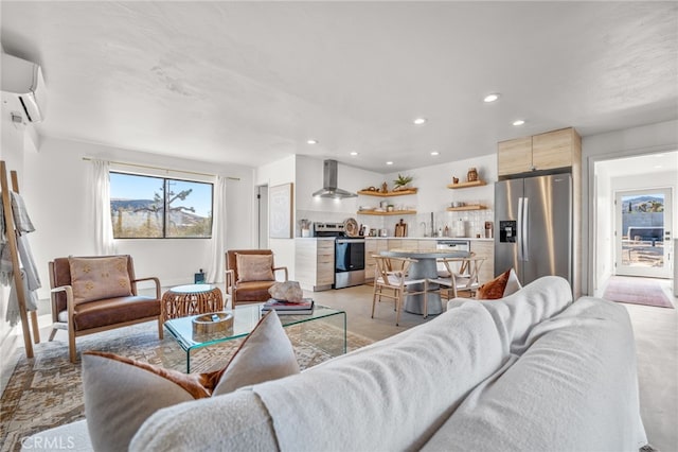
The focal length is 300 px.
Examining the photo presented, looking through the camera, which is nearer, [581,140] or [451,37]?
[451,37]

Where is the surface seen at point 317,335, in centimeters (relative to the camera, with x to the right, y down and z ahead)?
(-21, 107, 295)

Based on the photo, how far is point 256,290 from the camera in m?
3.40

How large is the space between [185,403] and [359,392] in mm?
244

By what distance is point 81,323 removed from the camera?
2.41 metres

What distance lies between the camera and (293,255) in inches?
223

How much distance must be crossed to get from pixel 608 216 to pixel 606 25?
6564 millimetres

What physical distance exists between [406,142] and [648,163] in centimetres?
508

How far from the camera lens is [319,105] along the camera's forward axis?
11.1 ft

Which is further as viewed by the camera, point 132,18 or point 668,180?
point 668,180

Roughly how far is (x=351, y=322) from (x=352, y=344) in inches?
26.6

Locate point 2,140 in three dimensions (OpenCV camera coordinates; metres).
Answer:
(-2.94, -0.74, 2.63)

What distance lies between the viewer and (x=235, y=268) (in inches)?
150

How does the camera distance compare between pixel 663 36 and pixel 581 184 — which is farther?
pixel 581 184

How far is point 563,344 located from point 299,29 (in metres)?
2.31

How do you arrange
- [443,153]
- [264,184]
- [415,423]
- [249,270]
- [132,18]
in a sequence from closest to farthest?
[415,423] < [132,18] < [249,270] < [443,153] < [264,184]

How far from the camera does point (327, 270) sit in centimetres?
545

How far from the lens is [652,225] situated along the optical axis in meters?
6.92

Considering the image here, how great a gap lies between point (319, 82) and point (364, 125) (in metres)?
1.29

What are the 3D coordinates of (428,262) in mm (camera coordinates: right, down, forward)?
(1121, 458, 3779)

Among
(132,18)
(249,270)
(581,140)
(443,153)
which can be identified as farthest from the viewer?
(443,153)

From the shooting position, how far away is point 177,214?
584 centimetres

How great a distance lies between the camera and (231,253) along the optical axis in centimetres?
391
